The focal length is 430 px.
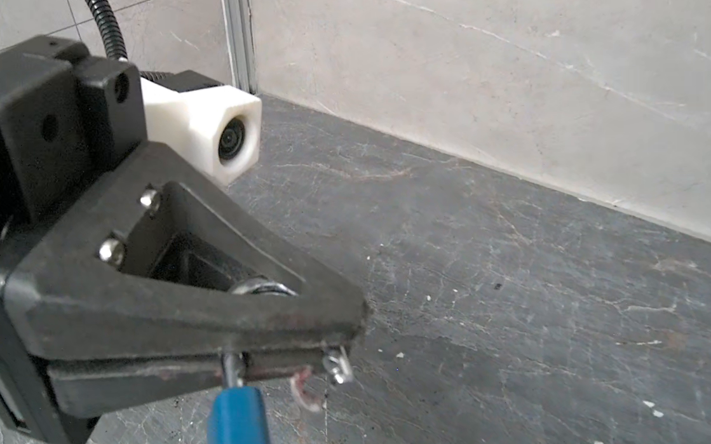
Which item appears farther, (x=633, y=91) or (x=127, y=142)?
(x=633, y=91)

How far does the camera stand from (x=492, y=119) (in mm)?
599

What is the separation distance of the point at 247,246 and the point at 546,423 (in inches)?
12.07

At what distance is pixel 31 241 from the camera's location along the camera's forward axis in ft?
0.266

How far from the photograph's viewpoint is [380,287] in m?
0.430

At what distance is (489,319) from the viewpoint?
408mm

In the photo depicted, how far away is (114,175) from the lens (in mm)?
106

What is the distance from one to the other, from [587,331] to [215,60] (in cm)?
68.3

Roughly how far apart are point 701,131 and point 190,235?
1.718 feet

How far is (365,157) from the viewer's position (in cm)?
61.0

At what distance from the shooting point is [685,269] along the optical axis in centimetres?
46.6

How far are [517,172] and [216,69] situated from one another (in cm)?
53.2

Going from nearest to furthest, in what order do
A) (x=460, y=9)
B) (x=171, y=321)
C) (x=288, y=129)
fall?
(x=171, y=321) → (x=460, y=9) → (x=288, y=129)

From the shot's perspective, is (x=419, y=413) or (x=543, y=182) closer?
(x=419, y=413)

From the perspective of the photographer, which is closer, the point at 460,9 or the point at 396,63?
the point at 460,9

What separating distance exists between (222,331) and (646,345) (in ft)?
1.327

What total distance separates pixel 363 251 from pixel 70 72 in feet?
1.266

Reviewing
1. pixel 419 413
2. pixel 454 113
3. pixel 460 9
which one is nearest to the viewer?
pixel 419 413

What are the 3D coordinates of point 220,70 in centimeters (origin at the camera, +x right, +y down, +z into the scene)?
(-25.8, -27.0, 78.7)

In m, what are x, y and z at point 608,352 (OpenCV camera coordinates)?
(0.192, 0.098, 0.391)

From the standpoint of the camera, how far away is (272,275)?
0.365 ft

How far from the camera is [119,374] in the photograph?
8.9 cm

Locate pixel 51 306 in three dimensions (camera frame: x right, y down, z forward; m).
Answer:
(-0.060, 0.016, 0.073)
